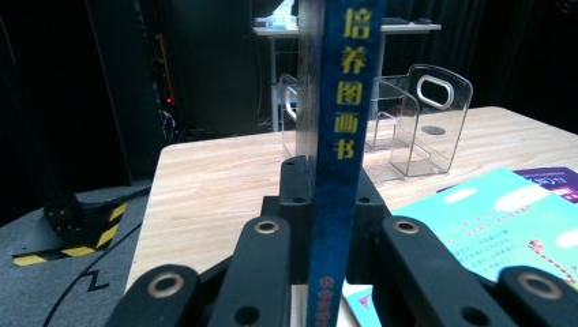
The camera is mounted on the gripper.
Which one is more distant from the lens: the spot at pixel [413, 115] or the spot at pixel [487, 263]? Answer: I'd go with the spot at pixel [413, 115].
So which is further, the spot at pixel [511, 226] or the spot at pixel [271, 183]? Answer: The spot at pixel [271, 183].
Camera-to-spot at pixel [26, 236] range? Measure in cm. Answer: Approximately 124 cm.
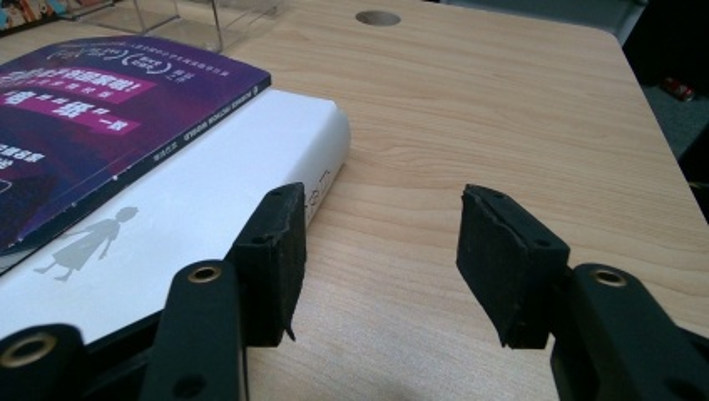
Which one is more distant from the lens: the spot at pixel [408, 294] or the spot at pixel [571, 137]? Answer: I'd go with the spot at pixel [571, 137].
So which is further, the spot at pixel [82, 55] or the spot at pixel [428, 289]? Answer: The spot at pixel [82, 55].
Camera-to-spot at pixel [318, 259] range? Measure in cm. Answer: Approximately 17 cm.
